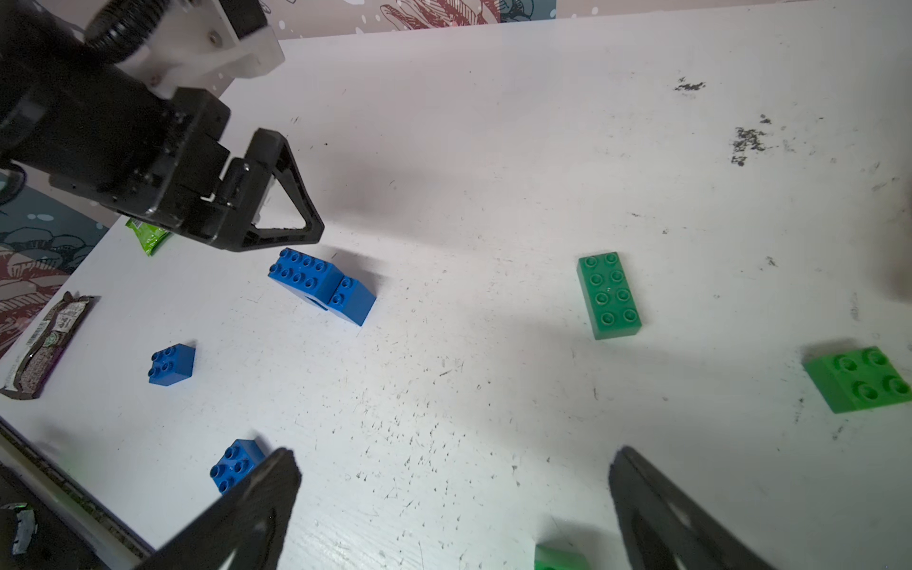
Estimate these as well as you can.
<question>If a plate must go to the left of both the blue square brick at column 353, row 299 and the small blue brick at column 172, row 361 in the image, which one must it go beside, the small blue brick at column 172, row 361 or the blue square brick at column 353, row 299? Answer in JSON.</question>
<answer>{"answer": "the small blue brick"}</answer>
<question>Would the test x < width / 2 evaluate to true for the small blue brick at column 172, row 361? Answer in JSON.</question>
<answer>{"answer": "yes"}</answer>
